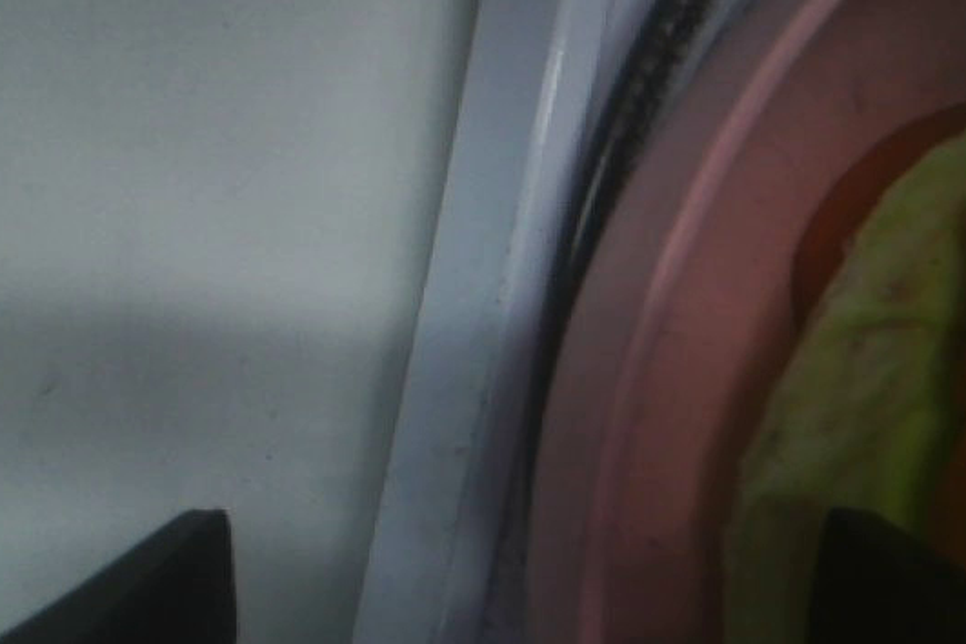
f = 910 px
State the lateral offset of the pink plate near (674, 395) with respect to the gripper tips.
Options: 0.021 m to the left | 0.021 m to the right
0.021 m to the right

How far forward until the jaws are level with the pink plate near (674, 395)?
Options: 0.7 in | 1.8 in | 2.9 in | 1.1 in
0.7 in

